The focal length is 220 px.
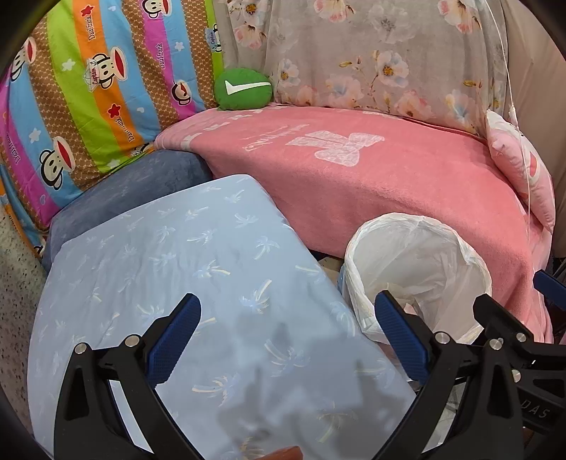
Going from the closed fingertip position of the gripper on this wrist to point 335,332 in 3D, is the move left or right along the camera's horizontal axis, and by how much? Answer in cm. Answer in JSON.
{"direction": "right", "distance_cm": 5.4}

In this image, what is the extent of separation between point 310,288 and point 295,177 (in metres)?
0.300

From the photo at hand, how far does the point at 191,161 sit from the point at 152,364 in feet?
2.746

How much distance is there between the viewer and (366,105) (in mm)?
881

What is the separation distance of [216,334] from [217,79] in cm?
135.1

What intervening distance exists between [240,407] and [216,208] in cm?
36.8

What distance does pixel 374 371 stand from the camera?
184 millimetres

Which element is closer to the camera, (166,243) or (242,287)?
(242,287)

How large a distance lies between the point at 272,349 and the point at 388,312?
0.169m

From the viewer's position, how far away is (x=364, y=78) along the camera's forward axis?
2.543 feet

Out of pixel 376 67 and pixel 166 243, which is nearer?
pixel 166 243

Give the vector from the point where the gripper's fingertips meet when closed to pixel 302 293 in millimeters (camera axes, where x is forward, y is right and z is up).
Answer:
(142, 19, -45)

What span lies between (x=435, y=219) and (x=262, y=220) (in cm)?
31.9

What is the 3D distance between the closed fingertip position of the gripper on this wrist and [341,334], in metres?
0.138

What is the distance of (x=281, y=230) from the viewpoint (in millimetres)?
370

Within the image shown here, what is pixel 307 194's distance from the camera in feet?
1.648

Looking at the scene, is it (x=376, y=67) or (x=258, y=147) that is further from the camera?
(x=376, y=67)

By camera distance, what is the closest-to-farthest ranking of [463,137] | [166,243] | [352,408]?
[352,408] < [166,243] < [463,137]

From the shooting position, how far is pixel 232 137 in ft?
2.223

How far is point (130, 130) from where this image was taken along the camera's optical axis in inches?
29.64

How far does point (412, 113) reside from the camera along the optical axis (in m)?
0.759

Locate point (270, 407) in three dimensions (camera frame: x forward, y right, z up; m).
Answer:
(0.166, -0.018, -0.177)

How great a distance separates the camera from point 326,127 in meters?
0.680

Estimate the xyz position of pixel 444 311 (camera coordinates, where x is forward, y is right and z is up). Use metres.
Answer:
(0.315, 0.299, -0.153)

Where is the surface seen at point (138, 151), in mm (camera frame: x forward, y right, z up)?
(866, -762, 407)

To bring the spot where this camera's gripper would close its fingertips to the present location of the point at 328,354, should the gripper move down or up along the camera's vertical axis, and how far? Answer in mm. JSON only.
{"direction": "down", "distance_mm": 99}

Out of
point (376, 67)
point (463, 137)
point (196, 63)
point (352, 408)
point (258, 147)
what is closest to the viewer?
point (352, 408)
